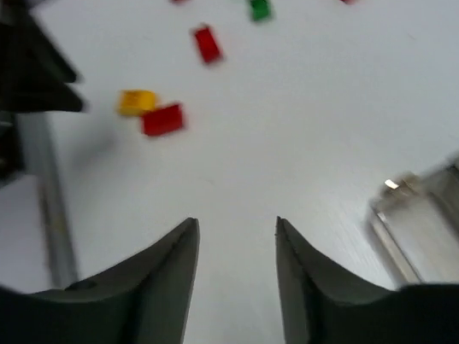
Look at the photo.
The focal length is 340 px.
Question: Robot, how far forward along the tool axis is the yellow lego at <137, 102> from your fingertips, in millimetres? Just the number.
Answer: 326

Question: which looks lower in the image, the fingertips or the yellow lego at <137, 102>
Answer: the fingertips

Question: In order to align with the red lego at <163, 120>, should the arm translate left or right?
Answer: left

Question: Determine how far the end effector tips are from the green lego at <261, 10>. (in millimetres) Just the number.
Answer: 444

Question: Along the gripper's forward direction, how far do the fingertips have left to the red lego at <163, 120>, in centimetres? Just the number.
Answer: 28.2

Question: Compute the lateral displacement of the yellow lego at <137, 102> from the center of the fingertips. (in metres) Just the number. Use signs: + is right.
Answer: -0.162

